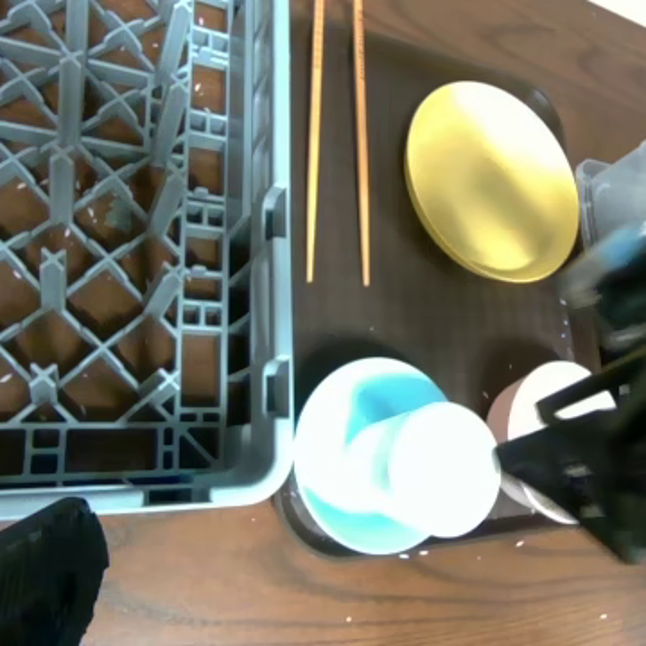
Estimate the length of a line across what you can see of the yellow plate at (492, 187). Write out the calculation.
Actual size: about 18.2 cm
Edges: (457, 83), (523, 281)
Size in pixels = sqrt((523 - 457)^2 + (281 - 83)^2) = 209 px
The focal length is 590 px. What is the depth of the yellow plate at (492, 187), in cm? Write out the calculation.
Depth = focal length * actual size / size in pixels = 590 * 18.2 / 209 = 51.4 cm
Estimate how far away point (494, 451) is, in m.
0.321
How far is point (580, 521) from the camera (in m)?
0.262
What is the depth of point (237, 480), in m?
0.290
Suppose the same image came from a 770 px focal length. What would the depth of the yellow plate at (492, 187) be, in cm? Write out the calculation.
Depth = focal length * actual size / size in pixels = 770 * 18.2 / 209 = 67.1 cm
